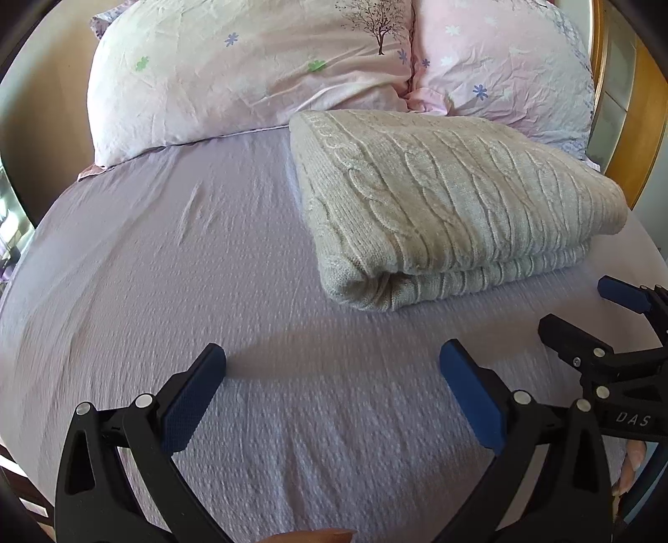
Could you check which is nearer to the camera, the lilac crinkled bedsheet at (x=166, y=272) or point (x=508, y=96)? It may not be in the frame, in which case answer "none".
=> the lilac crinkled bedsheet at (x=166, y=272)
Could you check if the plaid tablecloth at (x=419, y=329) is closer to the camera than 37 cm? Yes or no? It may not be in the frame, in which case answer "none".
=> none
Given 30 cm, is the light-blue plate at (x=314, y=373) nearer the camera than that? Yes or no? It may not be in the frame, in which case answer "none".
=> none
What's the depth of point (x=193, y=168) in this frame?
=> 24.2 cm
